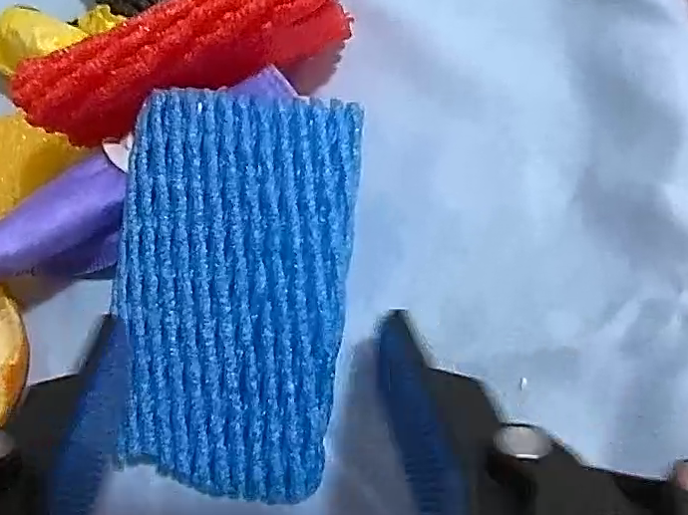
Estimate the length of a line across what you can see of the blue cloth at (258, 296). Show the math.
True size ≈ 5.2 cm
Edges: (116, 280), (344, 307)
Size in pixels = sqrt((344 - 116)^2 + (307 - 280)^2) = 230 px
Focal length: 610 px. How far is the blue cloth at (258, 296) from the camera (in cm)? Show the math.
Depth = focal length * true size / size in pixels = 610 * 5.2 / 230 = 13.8 cm
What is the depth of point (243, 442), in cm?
12.2
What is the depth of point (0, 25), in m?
0.226
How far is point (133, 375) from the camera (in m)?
0.130
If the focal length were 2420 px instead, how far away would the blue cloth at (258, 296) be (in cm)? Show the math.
Depth = focal length * true size / size in pixels = 2420 * 5.2 / 230 = 54.7 cm
